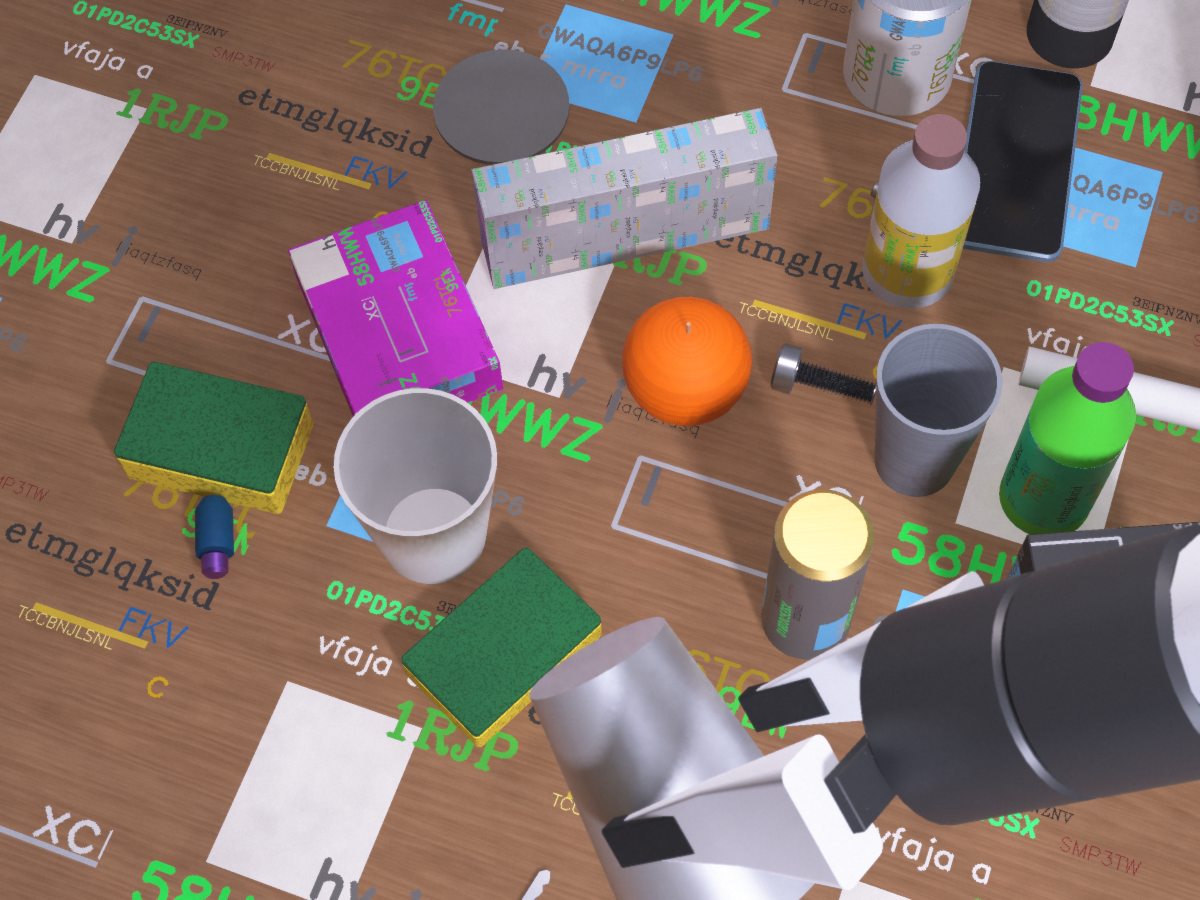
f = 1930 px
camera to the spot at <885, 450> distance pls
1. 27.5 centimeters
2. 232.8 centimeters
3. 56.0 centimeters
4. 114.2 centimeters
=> 4.
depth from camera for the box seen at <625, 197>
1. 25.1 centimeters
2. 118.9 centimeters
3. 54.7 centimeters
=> 2.
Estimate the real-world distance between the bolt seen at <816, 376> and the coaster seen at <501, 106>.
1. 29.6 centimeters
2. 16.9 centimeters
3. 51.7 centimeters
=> 1.
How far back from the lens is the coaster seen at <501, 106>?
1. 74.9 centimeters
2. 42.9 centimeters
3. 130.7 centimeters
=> 3.
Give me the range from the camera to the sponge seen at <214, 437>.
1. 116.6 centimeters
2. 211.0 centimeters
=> 1.
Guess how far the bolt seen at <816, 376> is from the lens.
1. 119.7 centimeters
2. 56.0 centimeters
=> 1.
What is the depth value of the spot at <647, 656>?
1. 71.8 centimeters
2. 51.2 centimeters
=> 1.
